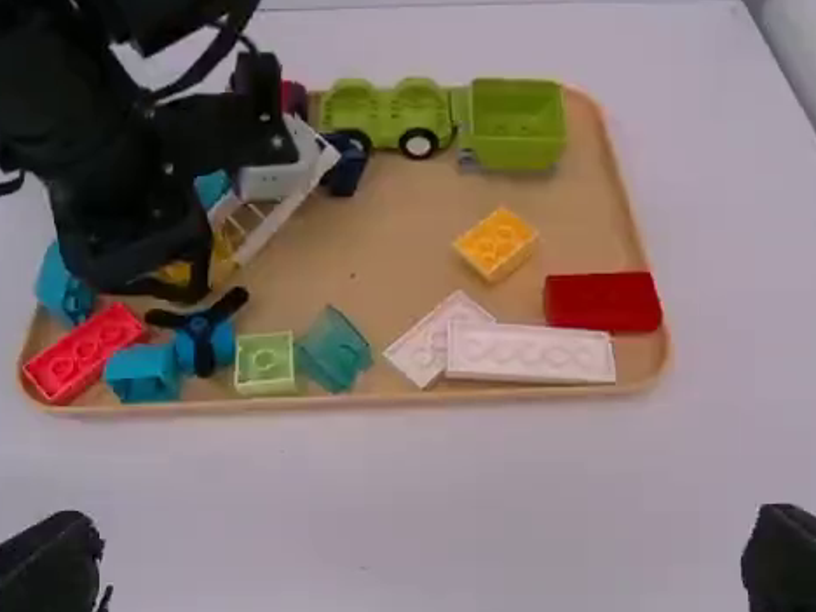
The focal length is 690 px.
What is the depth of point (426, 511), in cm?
35.7
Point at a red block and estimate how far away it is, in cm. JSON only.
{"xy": [74, 361], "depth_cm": 39.3}
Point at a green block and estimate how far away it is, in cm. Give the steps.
Location: (264, 361)
Edge pixels: (236, 366), (294, 362)
Apparent size = √((294 - 236)² + (366 - 362)²) = 58 px
Physical size ≈ 3.3 cm
Depth = focal length × physical size / apparent size = 690 × 3.3 / 58 = 39.3 cm
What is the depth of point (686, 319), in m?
0.427
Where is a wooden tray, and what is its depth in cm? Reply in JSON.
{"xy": [372, 253], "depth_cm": 45.3}
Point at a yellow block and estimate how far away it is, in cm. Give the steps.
Location: (496, 244)
Edge pixels: (478, 223), (519, 264)
Apparent size = √((519 - 478)² + (264 - 223)²) = 58 px
Physical size ≈ 3.7 cm
Depth = focal length × physical size / apparent size = 690 × 3.7 / 58 = 44.0 cm
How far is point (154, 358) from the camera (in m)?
0.373
